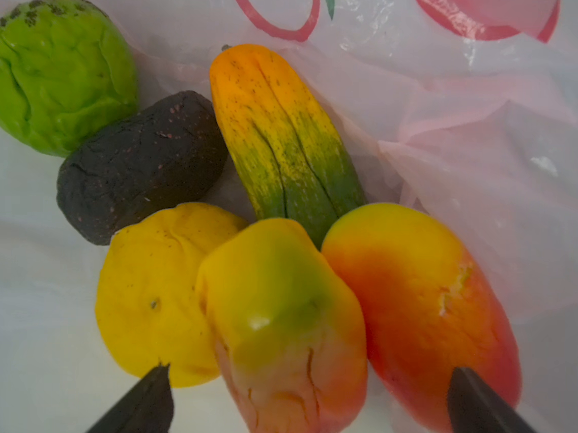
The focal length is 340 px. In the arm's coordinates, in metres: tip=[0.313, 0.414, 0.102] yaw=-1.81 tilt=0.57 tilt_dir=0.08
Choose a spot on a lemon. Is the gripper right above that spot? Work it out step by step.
Lemon: at (150, 294)
Going straight down, the gripper lands at: (306, 387)
Offset right in the image: about -0.061 m
Offset up in the image: about 0.018 m
Image right, in the arm's axes = (cos(yaw), sin(yaw)) = (cos(-1.81), sin(-1.81)) = (-0.237, -0.972)
Image up, in the arm's axes = (-sin(yaw), cos(yaw)) = (0.972, -0.237)
Move = offset right * image right + offset up * image up = -0.061 * (-0.237, -0.972) + 0.018 * (0.972, -0.237) = (0.032, 0.055) m
Target = tip + move = (0.313, 0.414) + (0.032, 0.055) = (0.345, 0.469) m
Distance to move = sqrt(0.032^2 + 0.055^2) = 0.064 m
Lined up (within 0.02 m)? 0.064 >= 0.02, so no
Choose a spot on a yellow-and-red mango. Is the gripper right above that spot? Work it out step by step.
Yellow-and-red mango: at (281, 335)
Going straight down, the gripper lands at: (306, 387)
Offset right in the image: about -0.003 m
Offset up in the image: about 0.017 m
Image right, in the arm's axes = (cos(yaw), sin(yaw)) = (cos(-1.81), sin(-1.81)) = (-0.237, -0.972)
Image up, in the arm's axes = (-sin(yaw), cos(yaw)) = (0.972, -0.237)
Move = offset right * image right + offset up * image up = -0.003 * (-0.237, -0.972) + 0.017 * (0.972, -0.237) = (0.017, -0.001) m
Target = tip + move = (0.313, 0.414) + (0.017, -0.001) = (0.330, 0.413) m
Distance to move = sqrt(0.017^2 + (-0.001)^2) = 0.017 m
Lined up (within 0.02 m)? 0.017 < 0.02, so yes
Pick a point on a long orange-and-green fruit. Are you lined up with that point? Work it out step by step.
Long orange-and-green fruit: at (281, 134)
Going straight down, the gripper lands at: (306, 387)
Offset right in the image: about -0.018 m
Offset up in the image: about 0.076 m
Image right, in the arm's axes = (cos(yaw), sin(yaw)) = (cos(-1.81), sin(-1.81)) = (-0.237, -0.972)
Image up, in the arm's axes = (-sin(yaw), cos(yaw)) = (0.972, -0.237)
Move = offset right * image right + offset up * image up = -0.018 * (-0.237, -0.972) + 0.076 * (0.972, -0.237) = (0.078, -0.001) m
Target = tip + move = (0.313, 0.414) + (0.078, -0.001) = (0.391, 0.413) m
Distance to move = sqrt(0.078^2 + (-0.001)^2) = 0.078 m
Lined up (within 0.02 m)? 0.078 >= 0.02, so no
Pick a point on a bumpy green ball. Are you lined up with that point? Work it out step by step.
Bumpy green ball: at (52, 76)
Going straight down, the gripper lands at: (306, 387)
Offset right in the image: about -0.121 m
Offset up in the image: about 0.103 m
Image right, in the arm's axes = (cos(yaw), sin(yaw)) = (cos(-1.81), sin(-1.81)) = (-0.237, -0.972)
Image up, in the arm's axes = (-sin(yaw), cos(yaw)) = (0.972, -0.237)
Move = offset right * image right + offset up * image up = -0.121 * (-0.237, -0.972) + 0.103 * (0.972, -0.237) = (0.129, 0.093) m
Target = tip + move = (0.313, 0.414) + (0.129, 0.093) = (0.442, 0.507) m
Distance to move = sqrt(0.129^2 + 0.093^2) = 0.159 m
Lined up (within 0.02 m)? 0.159 >= 0.02, so no
